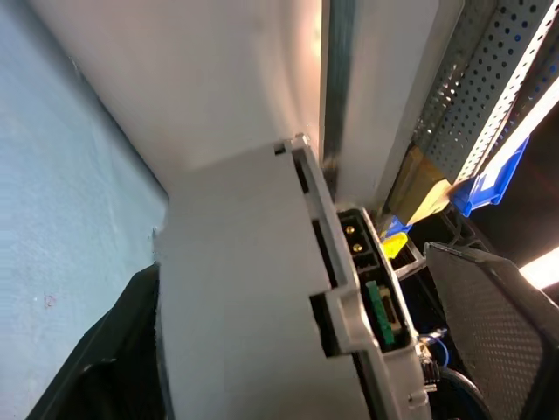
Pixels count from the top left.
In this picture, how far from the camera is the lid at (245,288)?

0.066 m

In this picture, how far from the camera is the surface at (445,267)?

0.094 m

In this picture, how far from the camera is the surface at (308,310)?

0.063 m

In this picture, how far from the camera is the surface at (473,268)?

0.079 m

